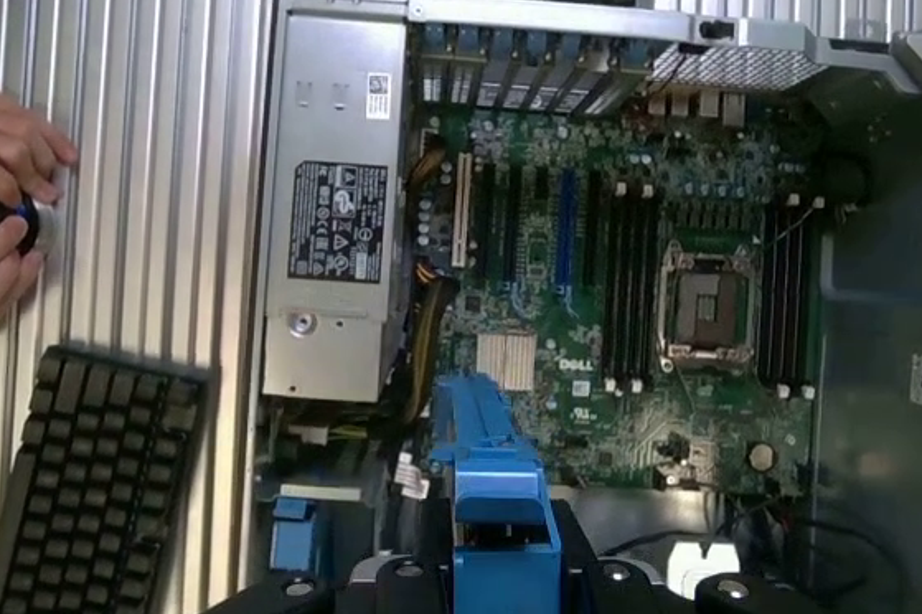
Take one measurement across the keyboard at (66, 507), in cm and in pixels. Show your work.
Real size ≈ 12.3 cm
Opposite edges: (5, 492), (169, 534)
Size in pixels = √((169 - 5)² + (534 - 492)²) = 169 px
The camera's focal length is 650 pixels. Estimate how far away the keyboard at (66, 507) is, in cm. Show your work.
Depth = focal length × real size / size in pixels = 650 × 12.3 / 169 = 47.3 cm
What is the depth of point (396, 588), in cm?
9.4
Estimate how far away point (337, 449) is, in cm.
42.5
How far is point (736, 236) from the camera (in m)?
0.51
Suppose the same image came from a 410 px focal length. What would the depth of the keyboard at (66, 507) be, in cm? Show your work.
Depth = focal length × real size / size in pixels = 410 × 12.3 / 169 = 29.8 cm
